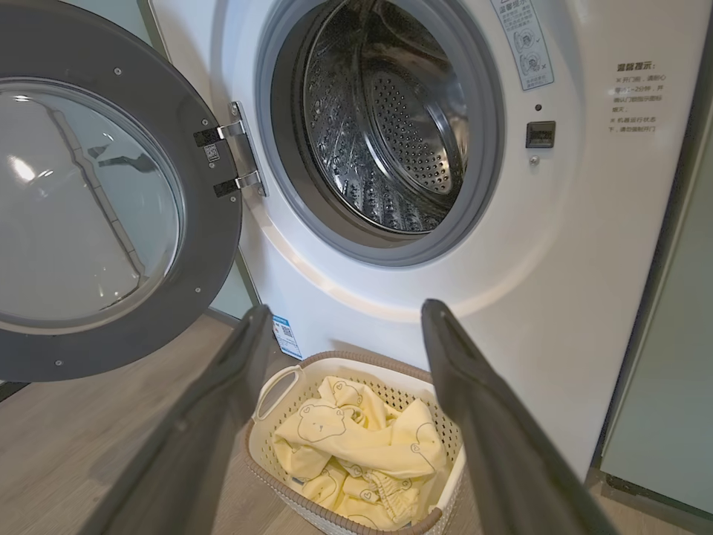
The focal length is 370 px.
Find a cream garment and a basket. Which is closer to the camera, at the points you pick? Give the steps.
Cream garment: pixel (361, 452), depth: about 50.5 cm
Basket: pixel (397, 381), depth: about 59.5 cm
Compare the depths: 50.5 < 59.5
Closer to the camera: cream garment
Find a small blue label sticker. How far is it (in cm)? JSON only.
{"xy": [288, 339], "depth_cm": 81.1}
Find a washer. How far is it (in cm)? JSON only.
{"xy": [424, 146], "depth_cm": 76.3}
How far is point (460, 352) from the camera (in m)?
0.086
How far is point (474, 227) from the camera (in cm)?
40.3
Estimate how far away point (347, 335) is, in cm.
64.8
